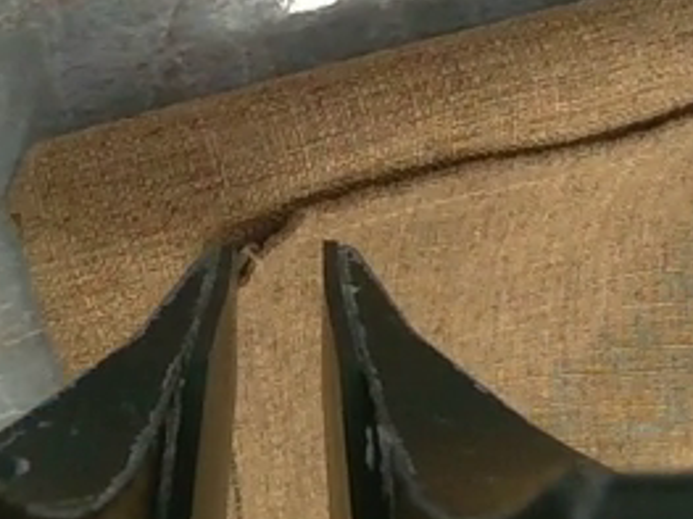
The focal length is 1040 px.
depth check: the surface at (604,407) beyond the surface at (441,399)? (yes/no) Yes
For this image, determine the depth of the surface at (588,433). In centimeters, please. 23.7 cm
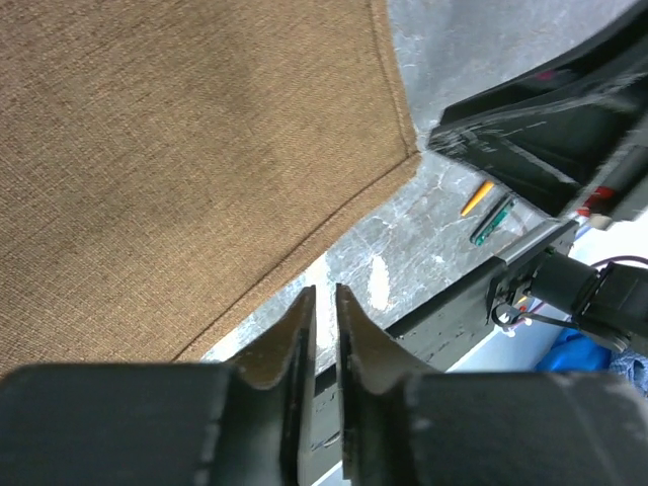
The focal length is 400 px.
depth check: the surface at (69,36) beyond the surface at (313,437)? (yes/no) No
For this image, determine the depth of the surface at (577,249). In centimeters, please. 61.1 cm
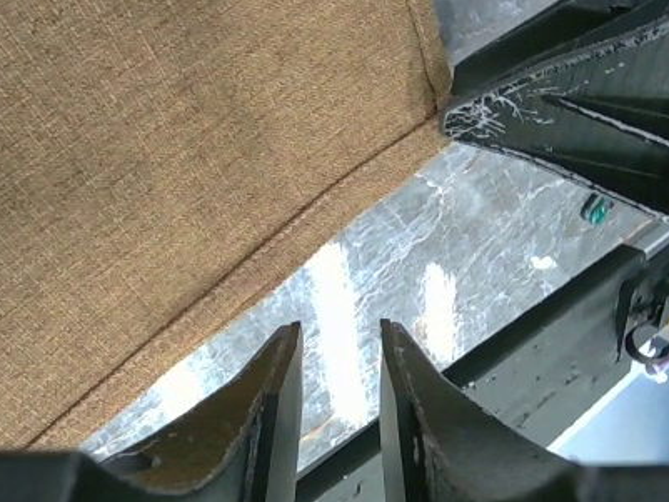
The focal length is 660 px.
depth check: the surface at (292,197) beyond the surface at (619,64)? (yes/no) Yes
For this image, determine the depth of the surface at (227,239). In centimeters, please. 20.1 cm
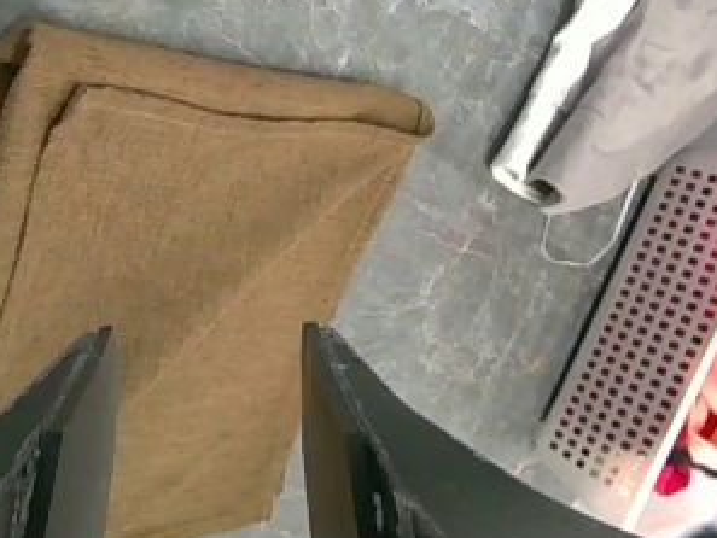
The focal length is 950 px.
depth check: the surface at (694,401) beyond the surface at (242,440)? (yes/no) Yes
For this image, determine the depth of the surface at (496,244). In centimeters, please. 63.2 cm
